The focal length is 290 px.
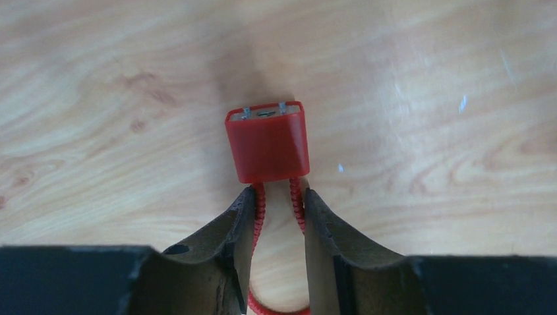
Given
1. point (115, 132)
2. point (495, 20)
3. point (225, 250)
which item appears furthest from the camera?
point (115, 132)

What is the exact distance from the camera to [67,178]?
0.500ft

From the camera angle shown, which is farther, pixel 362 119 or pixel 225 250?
pixel 362 119

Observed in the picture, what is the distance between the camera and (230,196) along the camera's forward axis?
0.505ft

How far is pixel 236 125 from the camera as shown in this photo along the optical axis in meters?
0.121

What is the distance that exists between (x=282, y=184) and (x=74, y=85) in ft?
0.360

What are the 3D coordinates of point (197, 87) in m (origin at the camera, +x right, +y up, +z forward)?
(-0.038, 0.032, 0.133)

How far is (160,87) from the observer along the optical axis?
13.3 cm

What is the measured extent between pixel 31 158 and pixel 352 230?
16.4 centimetres

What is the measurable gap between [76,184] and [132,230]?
38mm

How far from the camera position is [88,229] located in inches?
6.47

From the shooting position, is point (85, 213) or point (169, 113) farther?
point (85, 213)

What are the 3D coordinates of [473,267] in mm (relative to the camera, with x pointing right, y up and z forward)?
(23, -13, 33)

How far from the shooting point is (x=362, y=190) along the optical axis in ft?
0.493

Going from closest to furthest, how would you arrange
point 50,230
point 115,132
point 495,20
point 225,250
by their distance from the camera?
point 225,250
point 495,20
point 115,132
point 50,230

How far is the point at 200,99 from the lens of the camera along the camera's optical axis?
135 millimetres

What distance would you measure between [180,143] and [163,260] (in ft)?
0.377

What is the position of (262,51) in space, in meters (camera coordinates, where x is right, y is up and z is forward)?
(-0.007, 0.047, 0.126)

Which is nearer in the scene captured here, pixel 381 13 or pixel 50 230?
pixel 381 13

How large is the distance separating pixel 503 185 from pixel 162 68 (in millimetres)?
181

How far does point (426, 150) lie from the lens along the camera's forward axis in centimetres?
14.1

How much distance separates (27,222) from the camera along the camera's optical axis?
16.4 cm

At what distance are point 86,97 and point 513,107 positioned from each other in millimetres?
202
